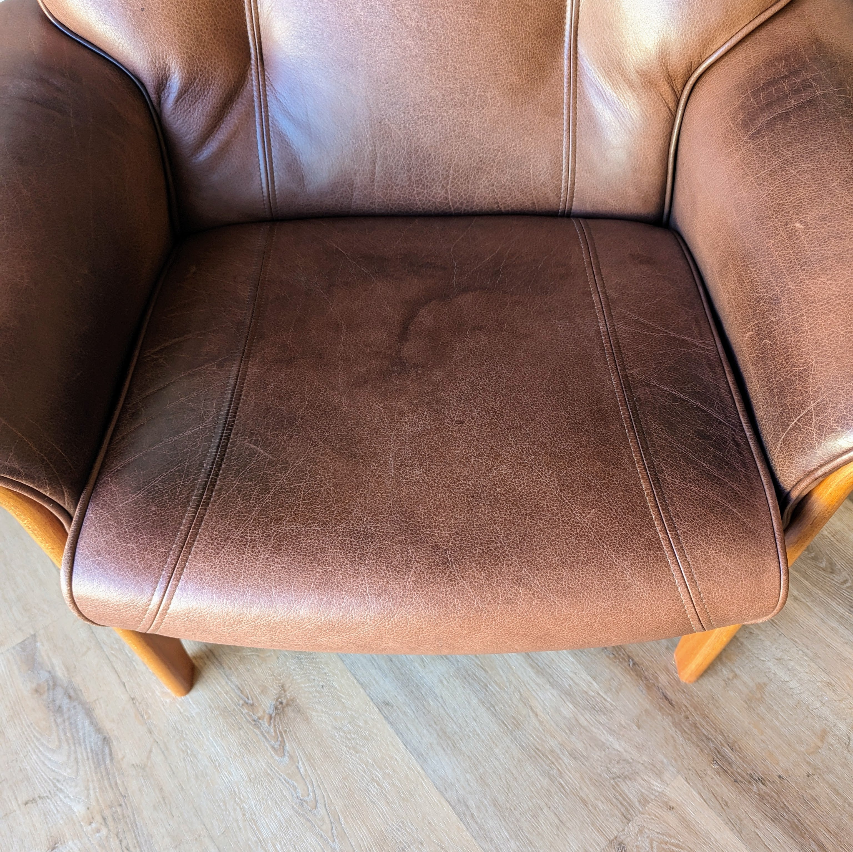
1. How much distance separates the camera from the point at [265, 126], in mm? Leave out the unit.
939
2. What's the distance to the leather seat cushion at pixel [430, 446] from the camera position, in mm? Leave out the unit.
780
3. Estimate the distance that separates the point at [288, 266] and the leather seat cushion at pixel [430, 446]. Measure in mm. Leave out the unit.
255
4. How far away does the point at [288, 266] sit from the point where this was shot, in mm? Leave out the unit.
916
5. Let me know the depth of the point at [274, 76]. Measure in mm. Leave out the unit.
926
